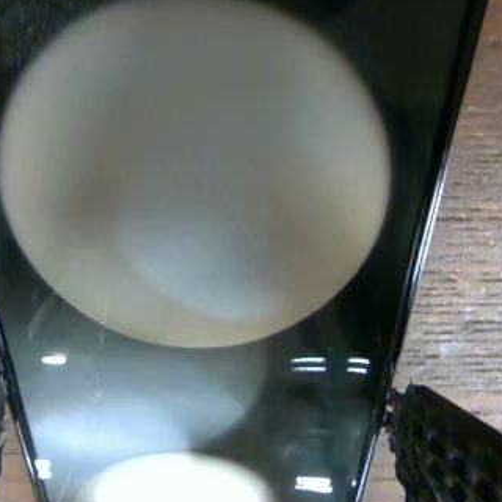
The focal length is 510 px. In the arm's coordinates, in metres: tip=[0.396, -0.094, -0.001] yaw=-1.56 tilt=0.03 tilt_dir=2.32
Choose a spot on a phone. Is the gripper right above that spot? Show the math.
Phone: pixel (264, 407)
Where the gripper would land: (203, 400)
Offset right in the image: about 0.012 m
Offset up in the image: about -0.002 m
Image right, in the arm's axes = (cos(yaw), sin(yaw)) = (cos(-1.56), sin(-1.56)) = (0.011, -1.000)
Image up, in the arm's axes = (-sin(yaw), cos(yaw)) = (1.000, 0.011)
Move = offset right * image right + offset up * image up = 0.012 * (0.011, -1.000) + (-0.002) * (1.000, 0.011) = (-0.002, -0.012) m
Goal = tip + move = (0.396, -0.094) + (-0.002, -0.012) = (0.394, -0.106) m
Length of the move = sqrt((-0.002)^2 + (-0.012)^2) = 0.012 m
Lined up (within 0.02 m)? 0.012 < 0.02, so yes
